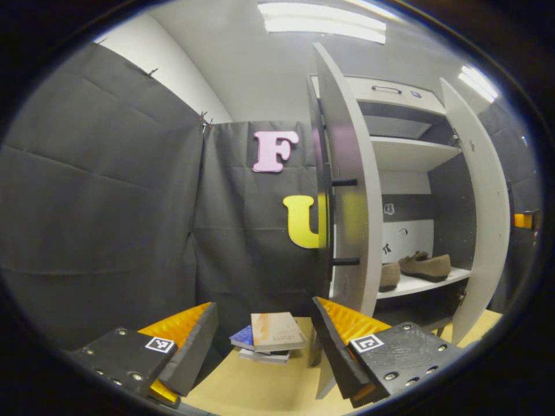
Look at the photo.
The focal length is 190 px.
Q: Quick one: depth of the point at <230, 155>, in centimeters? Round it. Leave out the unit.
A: 112
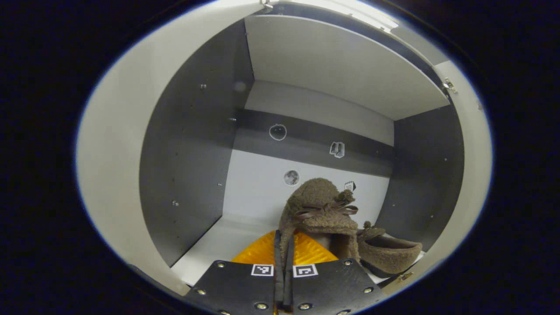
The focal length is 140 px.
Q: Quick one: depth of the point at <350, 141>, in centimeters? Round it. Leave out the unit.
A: 38
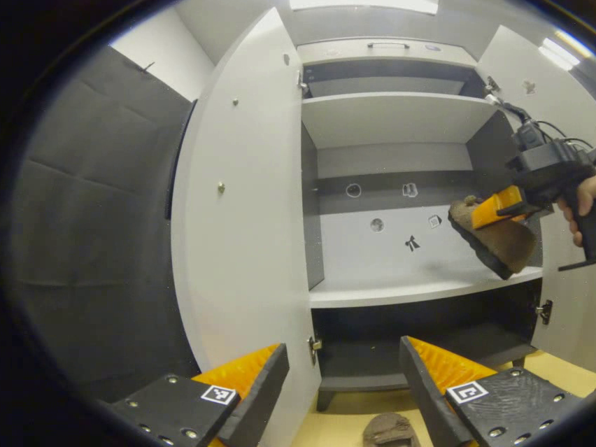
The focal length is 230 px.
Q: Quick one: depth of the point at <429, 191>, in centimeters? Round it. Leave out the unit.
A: 63
